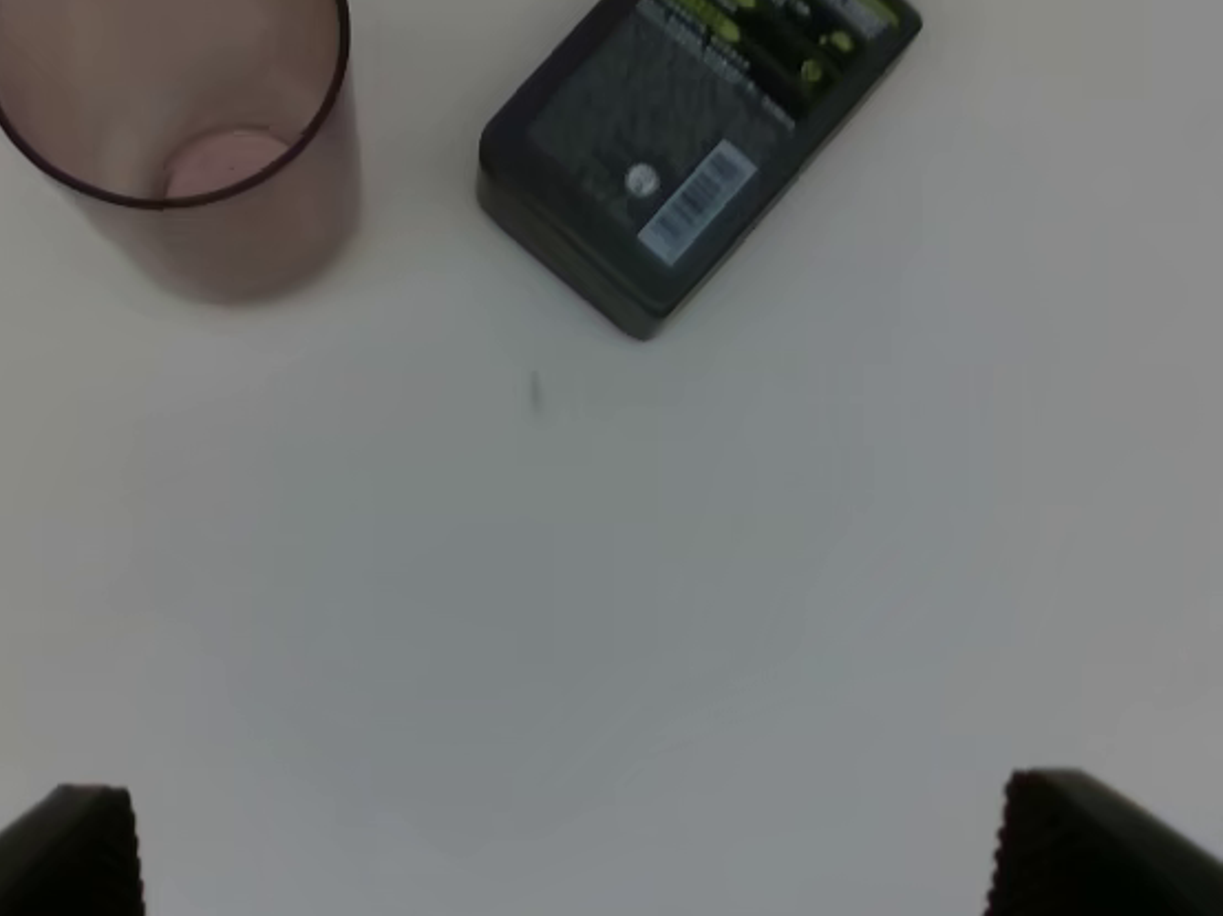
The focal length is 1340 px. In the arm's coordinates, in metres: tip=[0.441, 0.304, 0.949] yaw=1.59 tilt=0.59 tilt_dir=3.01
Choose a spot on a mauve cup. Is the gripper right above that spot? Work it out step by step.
Mauve cup: at (175, 89)
Spot straight below the gripper: (457, 769)
Gap right in the picture ≈ -0.069 m
Gap up in the picture ≈ 0.162 m
Picture right, in the arm's axes = (cos(yaw), sin(yaw)) = (cos(1.59), sin(1.59)) = (-0.019, 1.000)
Picture up, in the arm's axes = (-sin(yaw), cos(yaw)) = (-1.000, -0.019)
Move = gap right × picture right + gap up × picture up = -0.069 × (-0.019, 1.000) + 0.162 × (-1.000, -0.019) = (-0.161, -0.072) m
Goal = tip + move = (0.441, 0.304) + (-0.161, -0.072) = (0.280, 0.232) m
Length of the move = √((-0.161)² + (-0.072)²) = 0.176 m
Lined up (within 0.02 m)? 0.176 ≥ 0.02, so no
